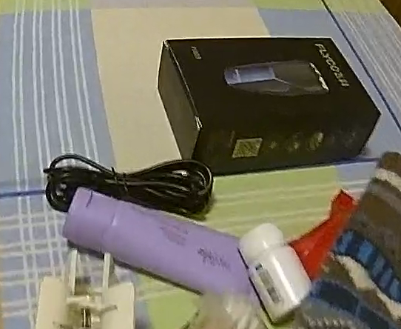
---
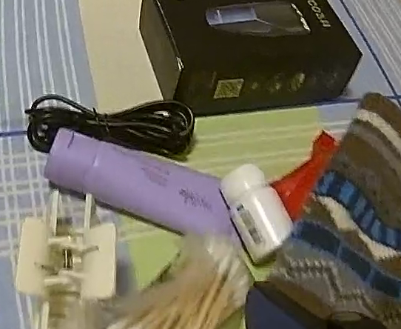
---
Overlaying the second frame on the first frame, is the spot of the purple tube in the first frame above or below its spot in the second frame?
below
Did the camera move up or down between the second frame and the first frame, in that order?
up
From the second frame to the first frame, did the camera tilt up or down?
up
